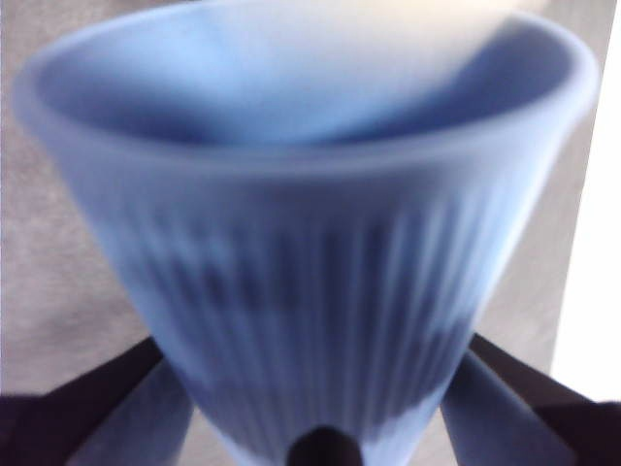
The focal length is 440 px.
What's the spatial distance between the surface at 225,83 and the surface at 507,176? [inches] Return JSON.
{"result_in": 2.9}
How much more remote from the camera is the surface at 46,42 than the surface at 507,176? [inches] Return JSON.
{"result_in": 2.3}
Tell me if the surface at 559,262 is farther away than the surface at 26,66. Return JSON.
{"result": true}
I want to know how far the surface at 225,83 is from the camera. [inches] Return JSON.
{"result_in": 4.5}
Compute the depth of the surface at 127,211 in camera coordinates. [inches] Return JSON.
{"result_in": 3.1}
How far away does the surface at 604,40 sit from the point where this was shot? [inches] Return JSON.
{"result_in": 20.4}
